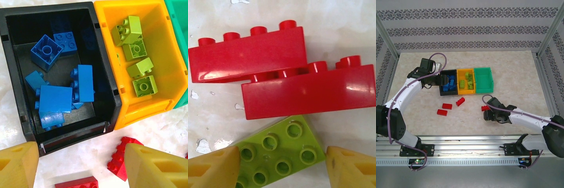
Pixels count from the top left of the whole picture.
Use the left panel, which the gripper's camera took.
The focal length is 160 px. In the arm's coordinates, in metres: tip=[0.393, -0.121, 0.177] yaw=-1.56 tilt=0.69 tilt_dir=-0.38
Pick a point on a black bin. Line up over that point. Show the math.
Black bin: pixel (7, 55)
Where the gripper would land: (53, 134)
Offset right in the picture ≈ -0.058 m
Offset up in the picture ≈ 0.086 m
Picture right, in the arm's axes = (cos(yaw), sin(yaw)) = (cos(-1.56), sin(-1.56)) = (0.011, -1.000)
Picture up, in the arm's axes = (-sin(yaw), cos(yaw)) = (1.000, 0.011)
Move = offset right · picture right + offset up · picture up = -0.058 · (0.011, -1.000) + 0.086 · (1.000, 0.011) = (0.085, 0.059) m
Goal = tip + move = (0.393, -0.121) + (0.085, 0.059) = (0.478, -0.062) m
Length of the move = √(0.085² + 0.059²) = 0.103 m
Lined up to begin with (within 0.02 m)? 0.103 ≥ 0.02, so no
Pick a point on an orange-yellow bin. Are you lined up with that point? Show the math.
Orange-yellow bin: pixel (109, 43)
Where the gripper would land: (53, 134)
Offset right in the picture ≈ 0.061 m
Offset up in the picture ≈ 0.116 m
Picture right, in the arm's axes = (cos(yaw), sin(yaw)) = (cos(-1.56), sin(-1.56)) = (0.011, -1.000)
Picture up, in the arm's axes = (-sin(yaw), cos(yaw)) = (1.000, 0.011)
Move = offset right · picture right + offset up · picture up = 0.061 · (0.011, -1.000) + 0.116 · (1.000, 0.011) = (0.117, -0.060) m
Goal = tip + move = (0.393, -0.121) + (0.117, -0.060) = (0.510, -0.181) m
Length of the move = √(0.117² + (-0.060)²) = 0.131 m
Lined up (within 0.02 m)? 0.131 ≥ 0.02, so no
